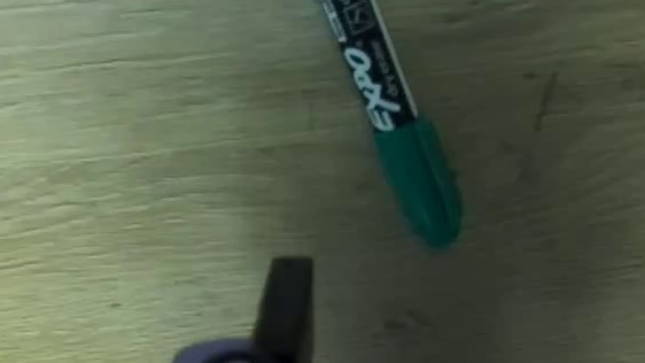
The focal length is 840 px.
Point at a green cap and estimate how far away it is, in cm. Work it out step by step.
Location: (410, 152)
Opposite edges: (396, 194), (451, 172)
Apparent size = sqrt((451 - 396)^2 + (194 - 172)^2) = 59 px
True size ≈ 2.2 cm
Depth = focal length * true size / apparent size = 840 * 2.2 / 59 = 31.3 cm
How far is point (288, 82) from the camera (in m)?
0.301
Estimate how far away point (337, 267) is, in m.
0.330
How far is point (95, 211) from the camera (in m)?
0.313
